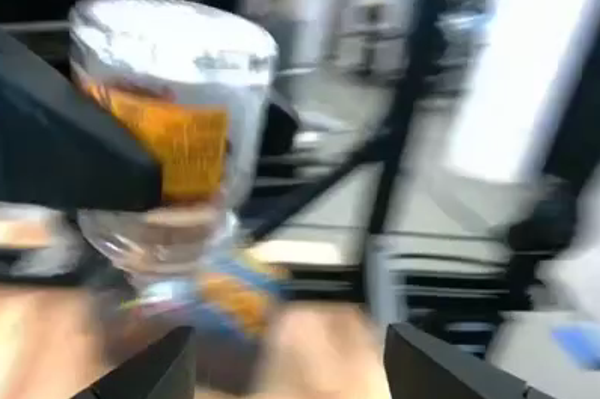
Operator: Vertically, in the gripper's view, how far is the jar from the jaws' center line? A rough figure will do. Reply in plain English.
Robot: In the gripper frame, the vertical correction needed to align with the jar is 59 mm up.
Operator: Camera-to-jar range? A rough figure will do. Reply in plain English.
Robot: From where the picture was taken, the jar is about 83 mm away.
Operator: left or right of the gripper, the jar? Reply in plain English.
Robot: The jar lies to the gripper's left.
